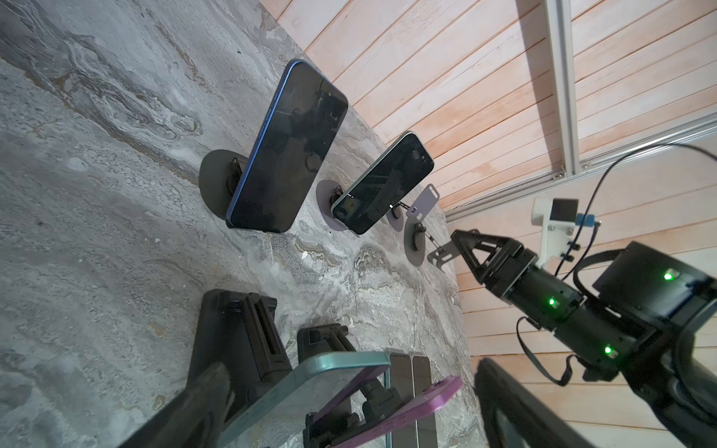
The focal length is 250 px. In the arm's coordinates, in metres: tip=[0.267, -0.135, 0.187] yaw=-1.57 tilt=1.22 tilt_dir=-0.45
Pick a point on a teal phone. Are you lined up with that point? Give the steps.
Teal phone: pixel (310, 372)
Where the gripper would land if lowered straight down: (283, 374)
Offset right in the image ≈ 0.007 m
Offset up in the image ≈ 0.001 m
Image right, in the arm's axes = (cos(yaw), sin(yaw)) = (cos(-1.57), sin(-1.57)) = (0.001, -1.000)
Image up, in the arm's axes = (-sin(yaw), cos(yaw)) = (1.000, 0.001)
Move = offset right × image right + offset up × image up = 0.007 × (0.001, -1.000) + 0.001 × (1.000, 0.001) = (0.001, -0.007) m
Target = tip + move = (0.267, -0.135) + (0.001, -0.007) = (0.268, -0.142) m
Length of the move = √(0.001² + (-0.007)²) = 0.007 m
Lined up (within 0.02 m)? 0.007 < 0.02, so yes
